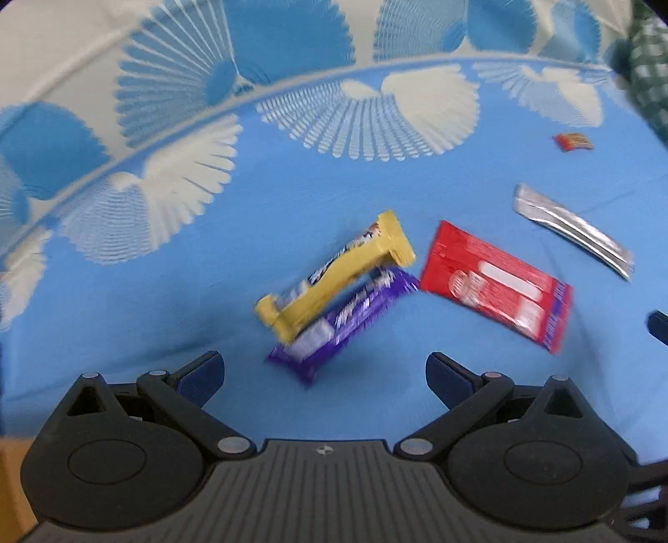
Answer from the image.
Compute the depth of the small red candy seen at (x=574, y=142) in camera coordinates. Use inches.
About 10.7 inches

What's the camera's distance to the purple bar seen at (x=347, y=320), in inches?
About 8.1 inches

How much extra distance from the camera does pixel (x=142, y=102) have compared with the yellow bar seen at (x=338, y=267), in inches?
About 1.7 inches

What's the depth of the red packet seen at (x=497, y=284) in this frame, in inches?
About 8.6 inches

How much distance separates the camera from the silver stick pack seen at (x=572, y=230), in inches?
About 8.9 inches

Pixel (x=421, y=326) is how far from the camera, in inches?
About 8.6 inches

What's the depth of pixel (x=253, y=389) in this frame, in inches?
About 8.4 inches

